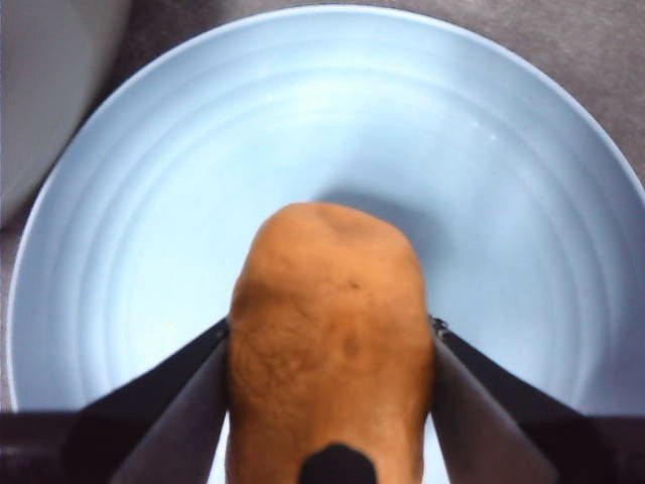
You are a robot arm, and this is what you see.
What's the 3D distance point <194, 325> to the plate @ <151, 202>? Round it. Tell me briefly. 5 cm
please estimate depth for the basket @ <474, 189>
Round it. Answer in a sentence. I can't find the basket in this picture.
